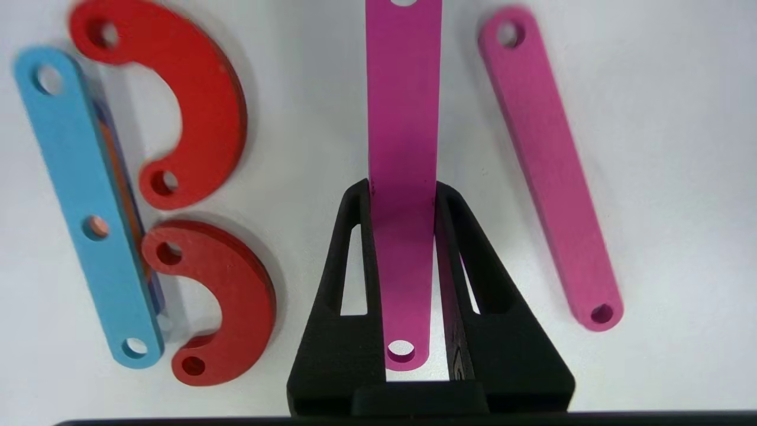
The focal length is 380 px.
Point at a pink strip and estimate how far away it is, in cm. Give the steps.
Position in the image: (403, 147)
Opposite edges: (369, 185), (435, 185)
Size in the image = 435 - 369 = 66 px
Actual size ≈ 2.0 cm
Depth = focal length × actual size / size in the image = 380 × 2.0 / 66 = 11.5 cm
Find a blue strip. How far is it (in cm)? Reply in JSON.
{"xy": [82, 200], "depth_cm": 13.3}
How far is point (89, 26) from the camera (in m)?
0.12
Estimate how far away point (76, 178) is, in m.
0.13
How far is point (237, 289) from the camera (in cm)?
14.8
